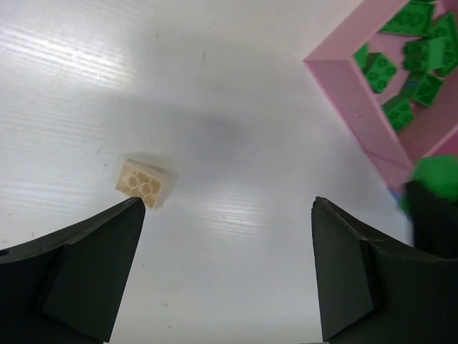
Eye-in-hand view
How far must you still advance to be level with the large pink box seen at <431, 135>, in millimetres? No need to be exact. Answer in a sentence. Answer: The forward distance from the fingertips along the gripper's axis to the large pink box seen at <431, 135> is 146 mm.
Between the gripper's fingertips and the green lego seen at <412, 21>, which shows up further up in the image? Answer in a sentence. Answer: The green lego seen at <412, 21> is further up in the image.
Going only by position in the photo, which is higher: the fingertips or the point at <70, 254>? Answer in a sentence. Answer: The fingertips are higher in the photo.
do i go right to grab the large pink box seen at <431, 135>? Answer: Yes
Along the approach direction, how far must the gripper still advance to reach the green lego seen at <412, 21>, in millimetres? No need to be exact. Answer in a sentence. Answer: Measured along the approach axis, the fingertips are short of the green lego seen at <412, 21> by 234 mm.
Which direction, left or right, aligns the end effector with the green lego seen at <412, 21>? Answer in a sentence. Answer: To line up with the green lego seen at <412, 21>, the gripper must shift right.
